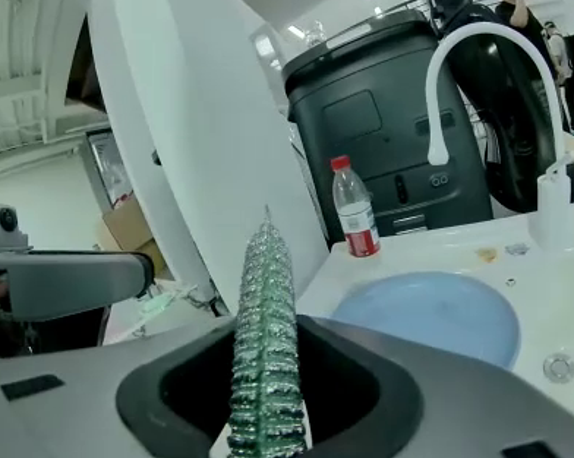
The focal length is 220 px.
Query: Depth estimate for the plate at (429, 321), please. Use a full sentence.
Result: From the lens, the plate at (429, 321) is about 29 centimetres away.
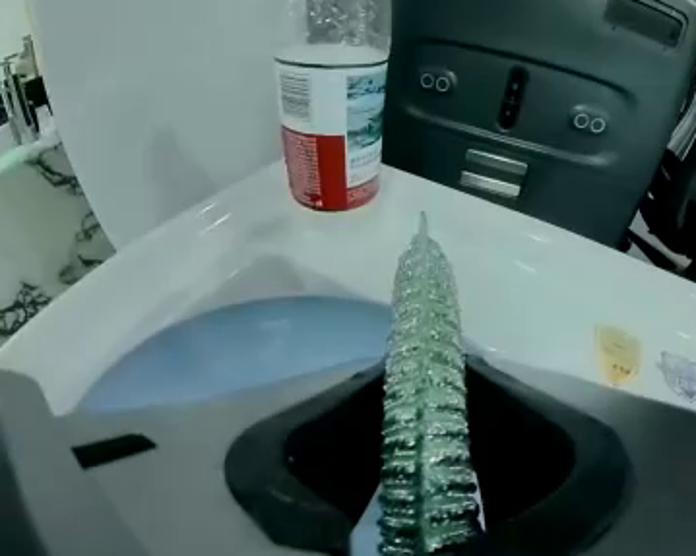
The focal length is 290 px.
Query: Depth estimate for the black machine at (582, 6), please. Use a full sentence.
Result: From the lens, the black machine at (582, 6) is about 18 centimetres away.
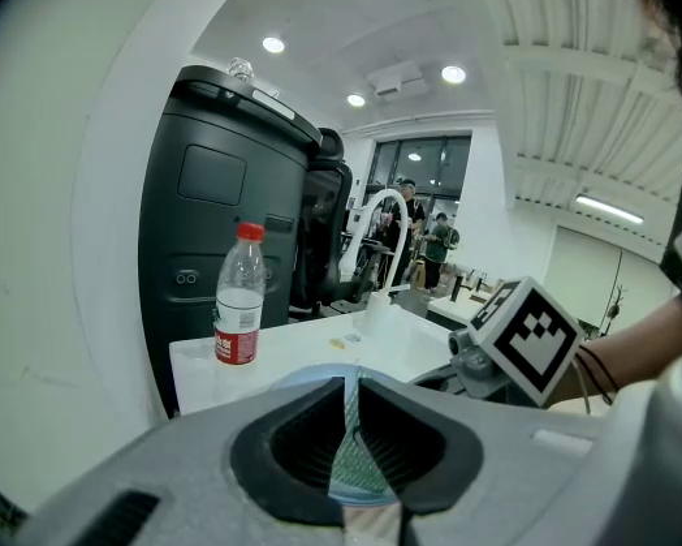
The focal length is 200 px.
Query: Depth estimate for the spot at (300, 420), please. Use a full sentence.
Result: From the lens, the spot at (300, 420) is about 7 centimetres away.
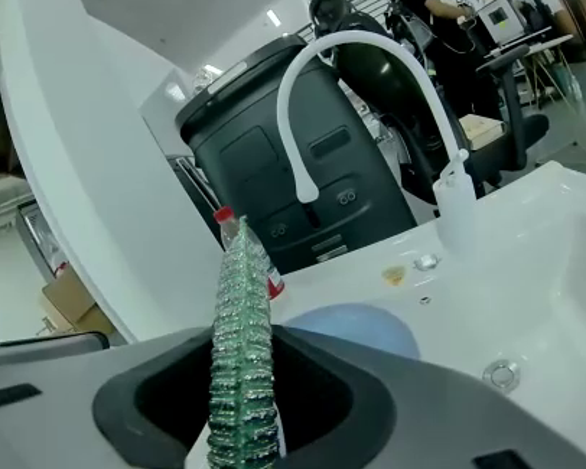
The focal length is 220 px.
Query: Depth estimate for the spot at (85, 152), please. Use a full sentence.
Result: From the lens, the spot at (85, 152) is about 27 centimetres away.
